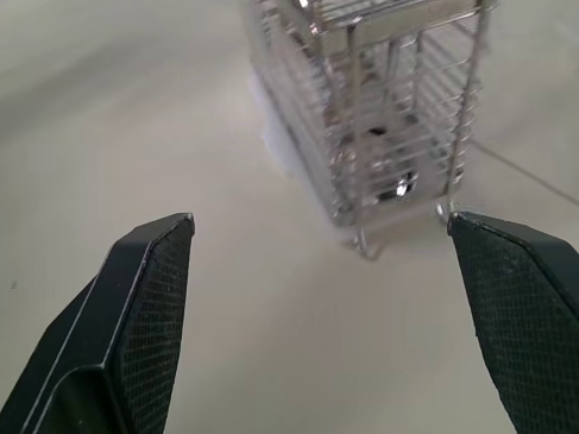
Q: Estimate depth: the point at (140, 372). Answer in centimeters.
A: Roughly 7 cm.
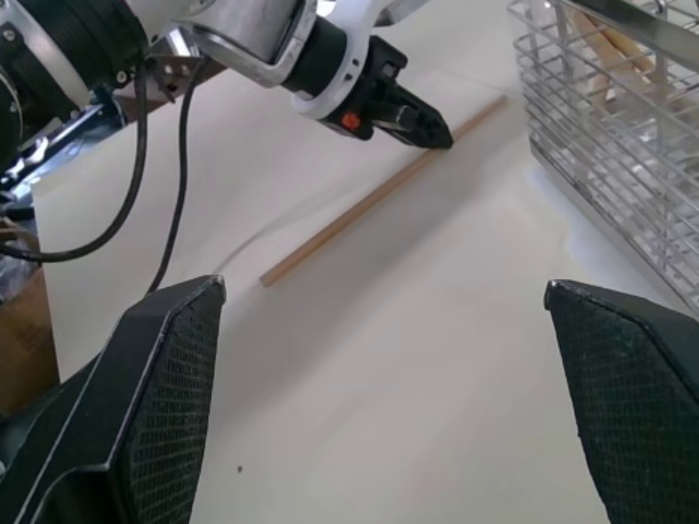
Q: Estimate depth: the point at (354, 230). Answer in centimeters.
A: Roughly 41 cm.
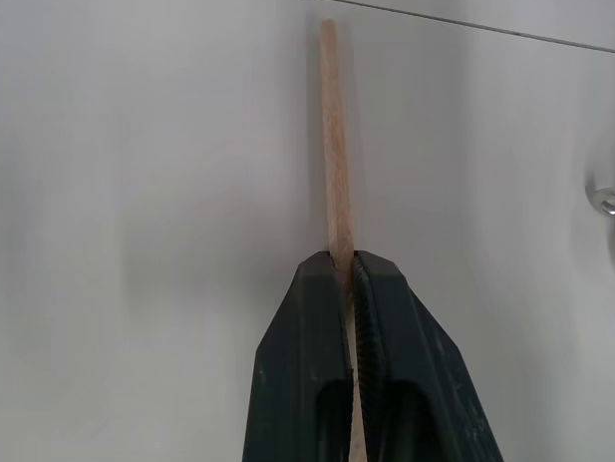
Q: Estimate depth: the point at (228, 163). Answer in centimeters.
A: Roughly 11 cm.
